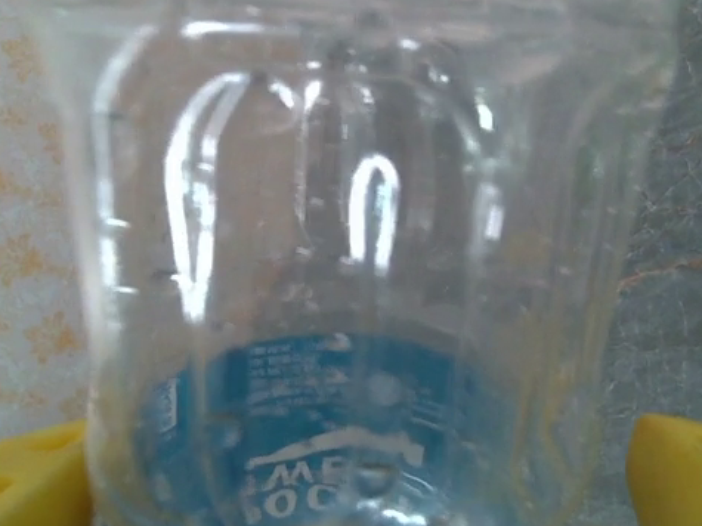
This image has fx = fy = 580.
[request] the depth at point 670,113?
[reply] 397mm
[request] How far apart are point 639,279 and point 670,113 in real space, point to point?
[reply] 126mm
[request] Give me the range from the camera to point 646,293.
[reply] 377mm
[request] From point 40,443, how far is point 665,147?
[reply] 421mm
